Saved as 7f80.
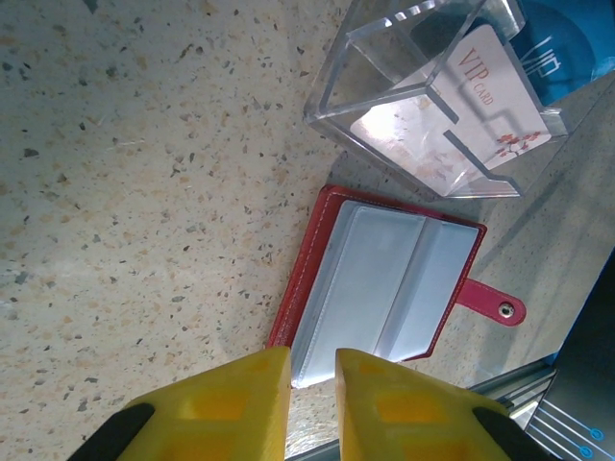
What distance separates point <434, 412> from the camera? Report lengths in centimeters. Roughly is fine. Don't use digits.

six centimetres

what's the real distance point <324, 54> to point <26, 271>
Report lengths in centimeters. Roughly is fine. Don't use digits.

twelve centimetres

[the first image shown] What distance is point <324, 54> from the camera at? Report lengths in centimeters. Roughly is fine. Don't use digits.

thirteen centimetres

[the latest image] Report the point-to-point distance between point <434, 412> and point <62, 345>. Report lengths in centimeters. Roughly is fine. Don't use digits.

eleven centimetres

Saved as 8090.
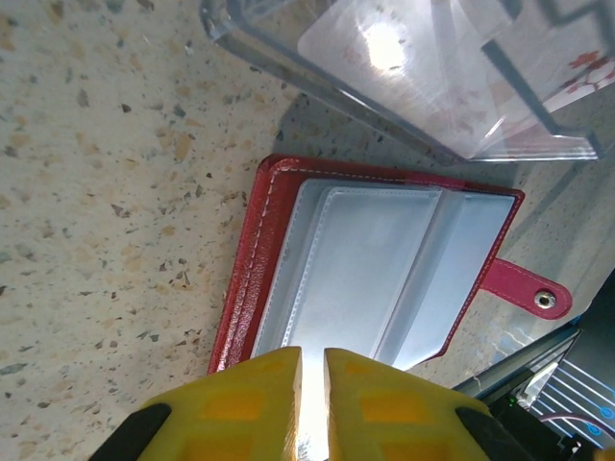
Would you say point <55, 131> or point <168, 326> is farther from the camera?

point <168, 326>

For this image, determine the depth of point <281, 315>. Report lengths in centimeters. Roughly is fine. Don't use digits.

eleven centimetres

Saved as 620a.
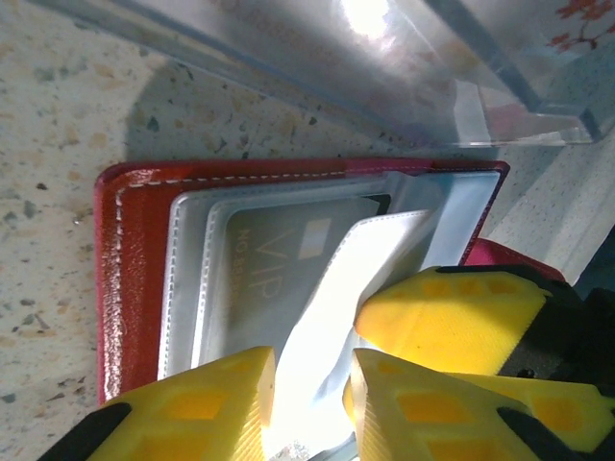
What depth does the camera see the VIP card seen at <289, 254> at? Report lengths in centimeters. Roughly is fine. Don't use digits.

nine centimetres

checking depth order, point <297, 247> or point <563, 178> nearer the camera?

point <297, 247>

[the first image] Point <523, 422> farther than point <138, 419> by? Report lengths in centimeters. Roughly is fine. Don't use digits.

sixty centimetres

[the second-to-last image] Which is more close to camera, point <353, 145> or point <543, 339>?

point <353, 145>

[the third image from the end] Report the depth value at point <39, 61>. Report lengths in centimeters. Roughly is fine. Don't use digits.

nine centimetres

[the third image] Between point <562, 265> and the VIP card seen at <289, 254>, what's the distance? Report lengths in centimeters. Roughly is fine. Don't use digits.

forty-two centimetres

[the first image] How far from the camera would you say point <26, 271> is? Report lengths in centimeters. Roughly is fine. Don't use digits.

ten centimetres

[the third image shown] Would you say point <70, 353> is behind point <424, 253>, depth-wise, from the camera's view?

no

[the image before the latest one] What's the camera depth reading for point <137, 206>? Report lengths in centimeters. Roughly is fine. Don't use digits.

eight centimetres

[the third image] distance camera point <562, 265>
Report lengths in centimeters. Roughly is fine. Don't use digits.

forty centimetres

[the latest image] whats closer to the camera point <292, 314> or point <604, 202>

point <292, 314>

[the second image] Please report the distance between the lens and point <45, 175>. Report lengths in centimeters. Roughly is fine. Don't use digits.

seven centimetres

